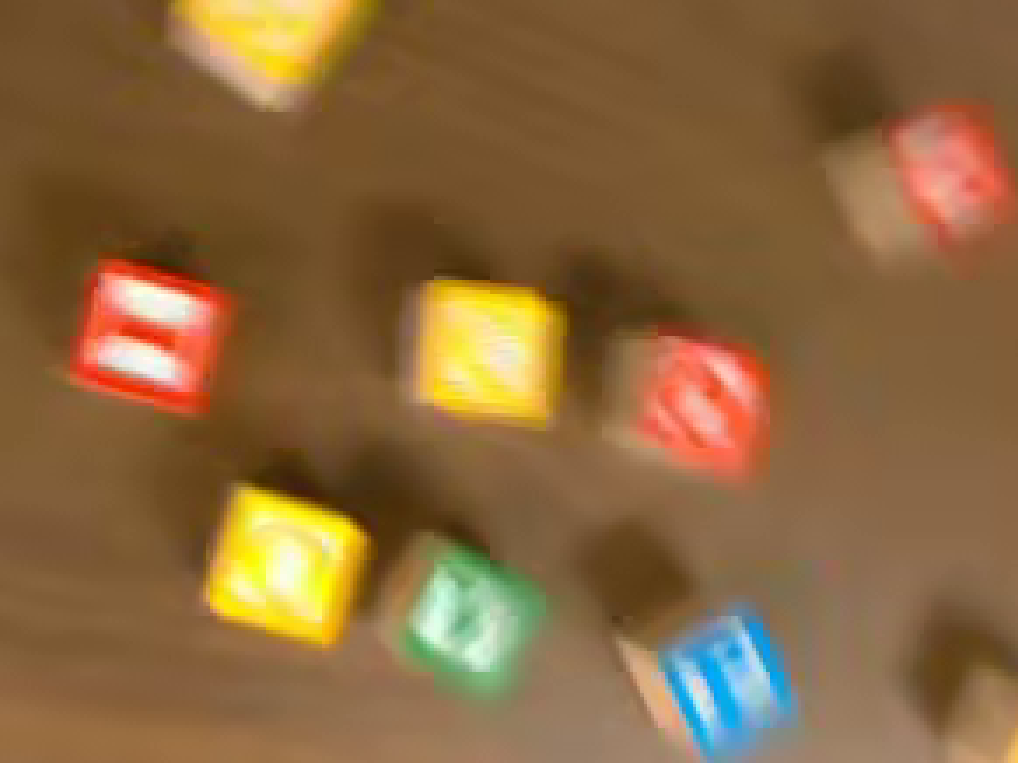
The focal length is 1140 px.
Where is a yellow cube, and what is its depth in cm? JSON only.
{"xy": [288, 544], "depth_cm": 27.8}
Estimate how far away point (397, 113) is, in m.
0.315
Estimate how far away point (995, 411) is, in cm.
35.9
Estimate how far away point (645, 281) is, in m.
0.331
